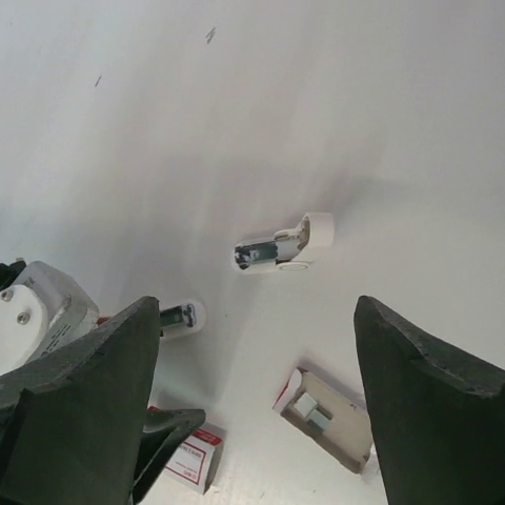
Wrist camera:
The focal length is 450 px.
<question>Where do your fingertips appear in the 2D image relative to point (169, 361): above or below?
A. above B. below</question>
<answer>A. above</answer>
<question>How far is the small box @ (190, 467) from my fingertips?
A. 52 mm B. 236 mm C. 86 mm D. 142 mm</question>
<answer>B. 236 mm</answer>
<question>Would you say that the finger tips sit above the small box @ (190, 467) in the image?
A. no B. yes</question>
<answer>B. yes</answer>
